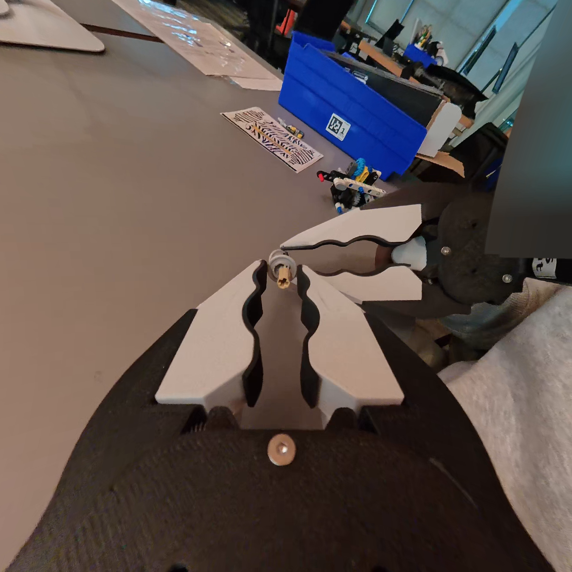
Prompt: Does point [14, 44] or point [455, 8] sit farther from the camera?
Response: Looks like point [455, 8].

Prompt: How far away from the viewer does point [336, 302] sit?
Response: Around 10 cm.

Prompt: How distant is point [215, 0] from point [336, 302]?
Response: They're about 604 cm apart.

